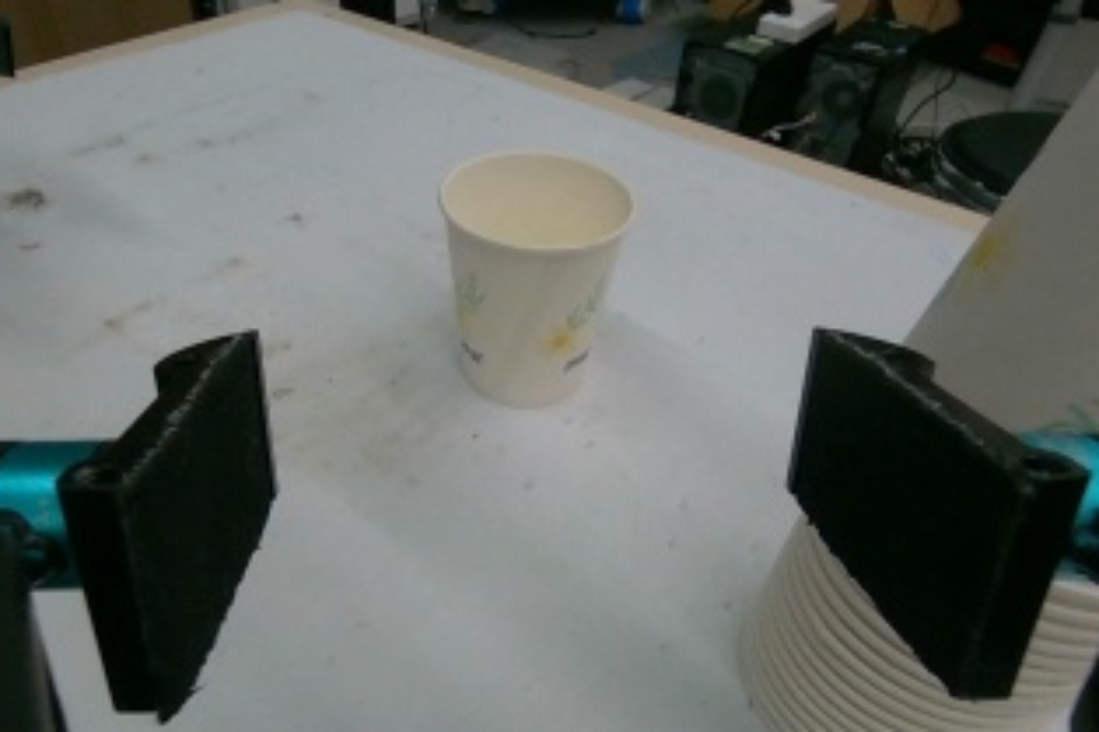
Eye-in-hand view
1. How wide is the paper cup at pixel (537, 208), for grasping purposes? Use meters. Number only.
0.057
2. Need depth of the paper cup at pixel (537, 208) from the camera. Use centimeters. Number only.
30.6
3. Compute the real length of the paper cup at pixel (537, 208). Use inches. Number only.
3.9
